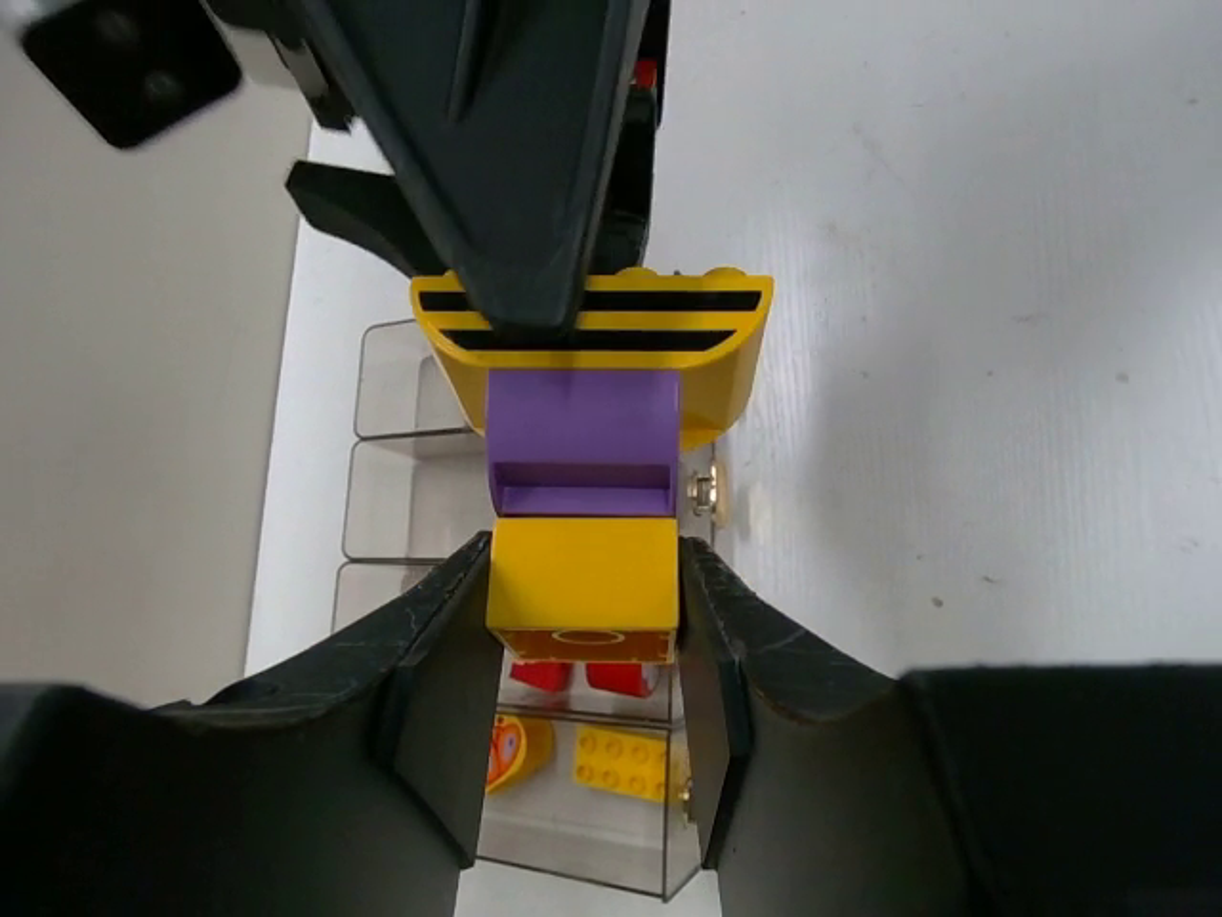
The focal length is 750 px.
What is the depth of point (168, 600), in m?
0.520
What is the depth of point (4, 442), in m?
0.433
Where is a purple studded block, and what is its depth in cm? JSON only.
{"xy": [583, 440], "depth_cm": 12.1}
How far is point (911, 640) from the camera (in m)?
0.385
